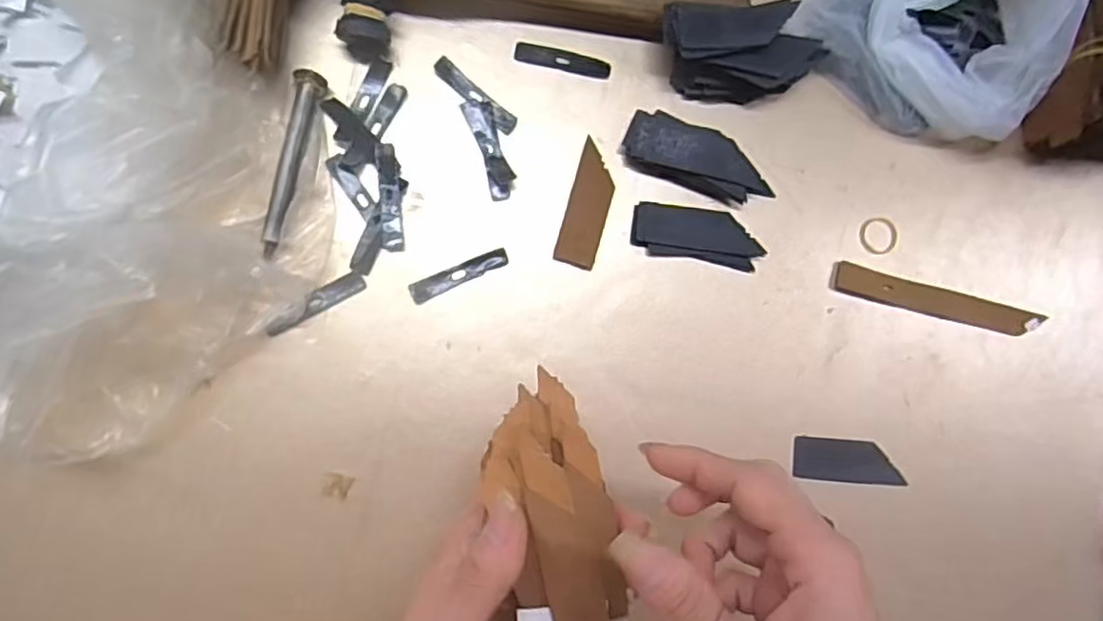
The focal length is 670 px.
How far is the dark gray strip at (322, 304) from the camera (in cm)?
33.8
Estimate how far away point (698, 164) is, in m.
0.358
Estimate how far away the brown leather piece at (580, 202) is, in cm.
36.3
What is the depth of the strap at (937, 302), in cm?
38.5
